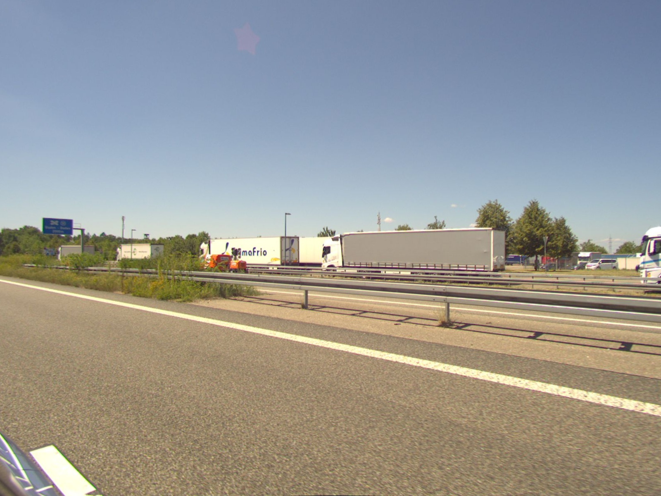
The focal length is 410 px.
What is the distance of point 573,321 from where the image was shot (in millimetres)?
8746

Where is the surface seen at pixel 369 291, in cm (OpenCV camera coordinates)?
(84, 92, 892)

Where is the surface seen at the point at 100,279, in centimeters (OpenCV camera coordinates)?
(-918, 122, 1662)

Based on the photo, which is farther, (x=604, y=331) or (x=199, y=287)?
(x=199, y=287)

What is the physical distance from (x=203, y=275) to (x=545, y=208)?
46.1 meters

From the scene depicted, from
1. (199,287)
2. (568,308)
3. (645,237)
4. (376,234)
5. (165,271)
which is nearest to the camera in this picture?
(568,308)

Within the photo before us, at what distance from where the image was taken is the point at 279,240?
43.0 metres

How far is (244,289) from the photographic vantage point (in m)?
13.9

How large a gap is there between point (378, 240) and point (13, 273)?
2609 cm

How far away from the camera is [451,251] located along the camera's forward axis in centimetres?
3065

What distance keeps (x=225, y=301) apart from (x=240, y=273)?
2.44 meters

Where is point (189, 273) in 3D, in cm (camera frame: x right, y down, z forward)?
(-475, 83, 1406)

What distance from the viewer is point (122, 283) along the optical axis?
51.5 feet

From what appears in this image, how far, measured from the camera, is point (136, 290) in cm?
1427

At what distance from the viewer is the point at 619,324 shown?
8391 mm

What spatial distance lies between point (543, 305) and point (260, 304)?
733 centimetres

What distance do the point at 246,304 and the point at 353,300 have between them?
357cm

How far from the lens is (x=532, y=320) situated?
8.88m

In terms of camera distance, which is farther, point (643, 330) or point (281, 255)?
point (281, 255)

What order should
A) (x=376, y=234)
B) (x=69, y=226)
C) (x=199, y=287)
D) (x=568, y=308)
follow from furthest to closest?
(x=69, y=226)
(x=376, y=234)
(x=199, y=287)
(x=568, y=308)

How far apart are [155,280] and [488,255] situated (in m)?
22.2

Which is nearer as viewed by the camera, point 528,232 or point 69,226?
point 528,232

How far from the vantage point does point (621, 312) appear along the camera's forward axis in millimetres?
5883
